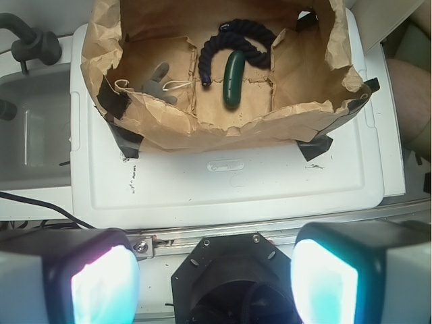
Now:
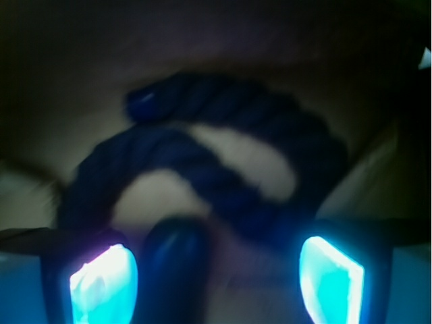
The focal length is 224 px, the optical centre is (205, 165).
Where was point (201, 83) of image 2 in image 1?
[241, 21]
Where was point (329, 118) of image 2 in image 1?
[273, 31]
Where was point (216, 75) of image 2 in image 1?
[245, 19]
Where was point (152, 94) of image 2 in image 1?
[228, 23]
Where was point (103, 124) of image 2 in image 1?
[209, 33]
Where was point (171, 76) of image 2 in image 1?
[233, 20]
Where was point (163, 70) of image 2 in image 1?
[230, 18]
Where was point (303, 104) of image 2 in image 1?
[266, 28]
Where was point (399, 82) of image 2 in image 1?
[291, 23]
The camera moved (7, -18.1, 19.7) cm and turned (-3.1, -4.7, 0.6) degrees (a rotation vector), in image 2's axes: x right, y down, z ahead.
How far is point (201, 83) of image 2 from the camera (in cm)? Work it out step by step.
Same point in image 1: (241, 21)
Lens distortion: too large to triangulate
Depth by eye: about 7.4 cm
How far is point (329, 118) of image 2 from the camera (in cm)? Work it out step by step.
Same point in image 1: (273, 31)
Lens distortion: too large to triangulate
Depth by eye: about 7.4 cm
